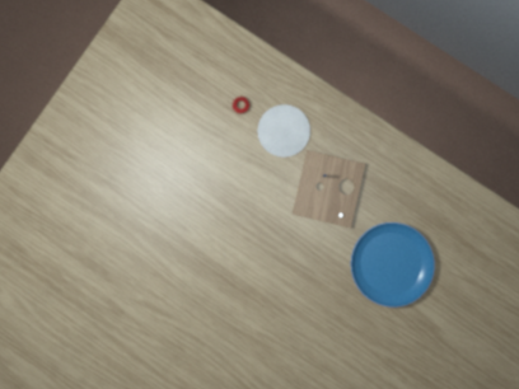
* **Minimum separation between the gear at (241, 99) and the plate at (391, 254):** 283 mm
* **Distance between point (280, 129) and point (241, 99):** 84 mm
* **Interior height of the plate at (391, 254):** 14 mm
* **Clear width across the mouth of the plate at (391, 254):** 134 mm
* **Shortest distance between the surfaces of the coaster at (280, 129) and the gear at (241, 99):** 26 mm
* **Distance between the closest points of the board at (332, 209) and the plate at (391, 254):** 21 mm
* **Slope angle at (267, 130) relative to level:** 0 deg
